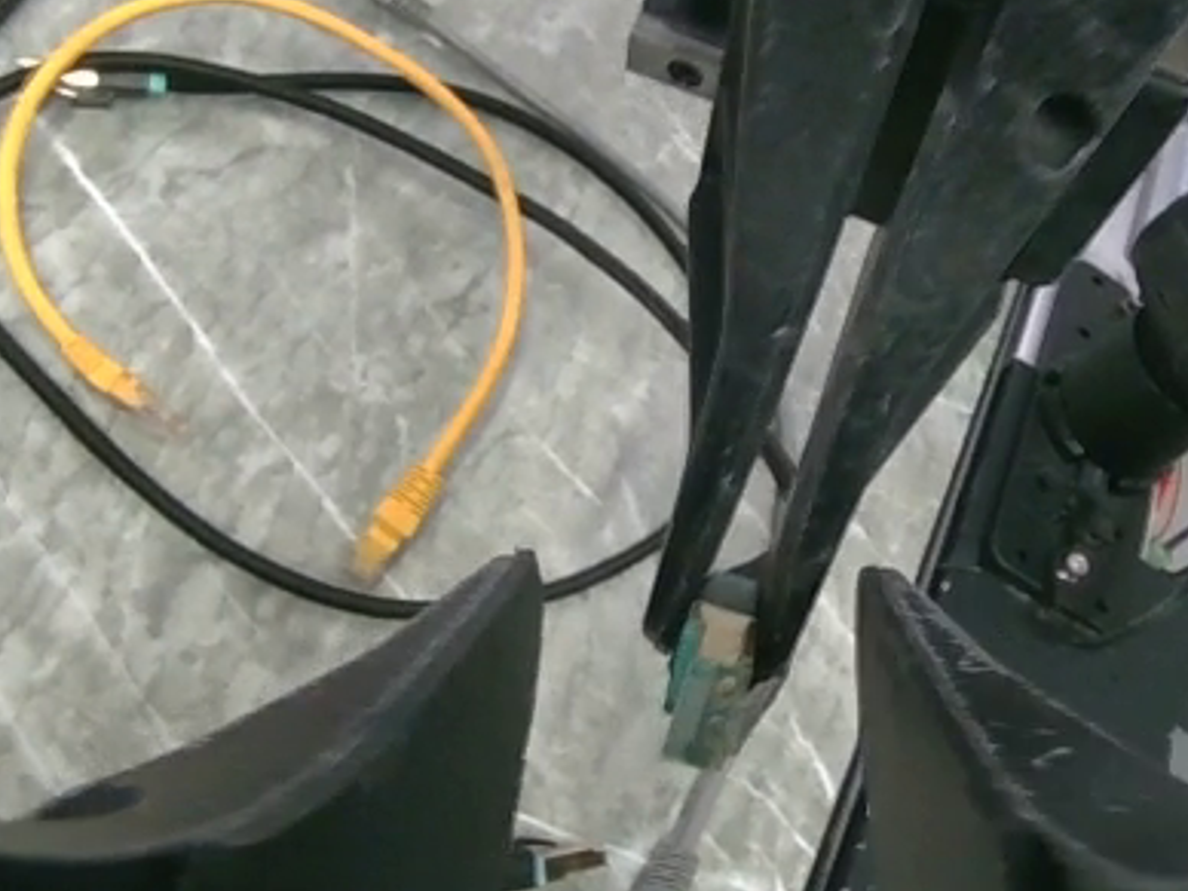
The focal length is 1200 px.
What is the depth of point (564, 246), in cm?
47.0
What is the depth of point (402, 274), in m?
0.432
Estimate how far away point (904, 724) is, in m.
0.105
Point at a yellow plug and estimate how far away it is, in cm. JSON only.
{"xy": [402, 509], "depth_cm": 37.8}
